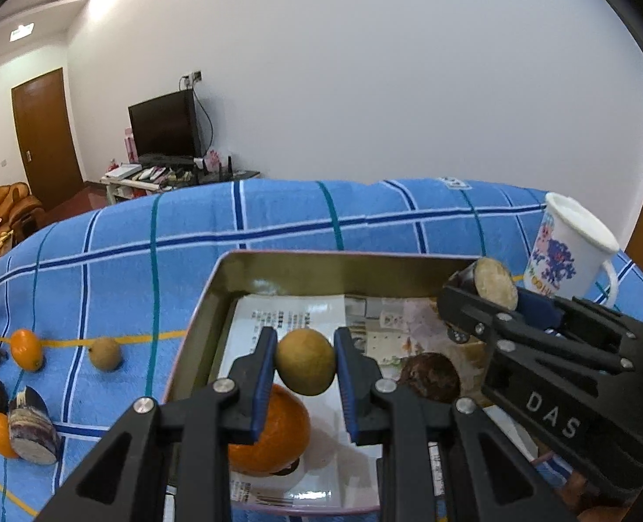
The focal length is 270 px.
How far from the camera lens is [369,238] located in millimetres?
223

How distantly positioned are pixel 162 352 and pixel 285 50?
54.08 inches

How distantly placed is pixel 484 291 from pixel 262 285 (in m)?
0.149

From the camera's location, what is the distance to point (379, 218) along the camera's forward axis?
0.228m

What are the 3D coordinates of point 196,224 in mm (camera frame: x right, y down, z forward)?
(-105, -31, 207)

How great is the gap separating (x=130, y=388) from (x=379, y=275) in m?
0.195

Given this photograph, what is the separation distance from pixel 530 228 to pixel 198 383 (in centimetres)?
37.9

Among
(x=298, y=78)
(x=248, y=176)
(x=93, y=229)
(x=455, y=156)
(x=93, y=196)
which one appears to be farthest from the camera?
(x=93, y=196)

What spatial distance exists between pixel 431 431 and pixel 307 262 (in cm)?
13.5

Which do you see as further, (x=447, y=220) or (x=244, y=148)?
(x=244, y=148)

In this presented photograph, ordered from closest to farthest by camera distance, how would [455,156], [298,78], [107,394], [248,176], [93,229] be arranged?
[107,394] < [93,229] < [455,156] < [298,78] < [248,176]

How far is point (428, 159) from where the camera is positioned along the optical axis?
41.20 inches

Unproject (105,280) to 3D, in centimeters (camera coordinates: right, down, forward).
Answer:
(-18.8, 1.6, 17.8)

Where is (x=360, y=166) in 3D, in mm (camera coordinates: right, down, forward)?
(185, -447, 1201)

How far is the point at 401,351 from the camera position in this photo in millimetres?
169

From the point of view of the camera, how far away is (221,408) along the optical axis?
0.070 metres

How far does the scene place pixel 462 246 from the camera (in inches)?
9.39

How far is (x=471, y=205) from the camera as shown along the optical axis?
0.251 m

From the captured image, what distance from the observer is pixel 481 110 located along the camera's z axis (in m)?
0.816

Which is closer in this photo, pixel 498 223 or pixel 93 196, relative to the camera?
pixel 498 223

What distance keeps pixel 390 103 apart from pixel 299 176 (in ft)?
2.015

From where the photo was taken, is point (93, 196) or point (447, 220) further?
point (93, 196)

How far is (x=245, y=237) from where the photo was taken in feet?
0.696
